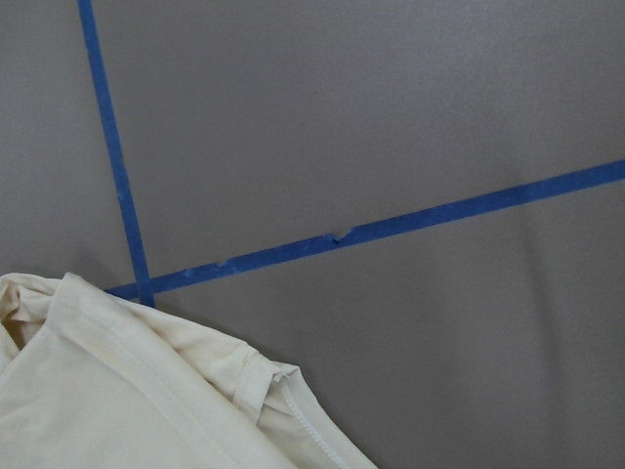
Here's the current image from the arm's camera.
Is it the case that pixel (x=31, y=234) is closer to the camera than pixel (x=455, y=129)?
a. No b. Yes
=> a
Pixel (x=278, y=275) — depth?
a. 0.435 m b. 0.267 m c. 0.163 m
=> b
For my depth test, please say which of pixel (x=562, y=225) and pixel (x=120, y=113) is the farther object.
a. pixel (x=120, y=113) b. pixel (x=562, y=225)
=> a
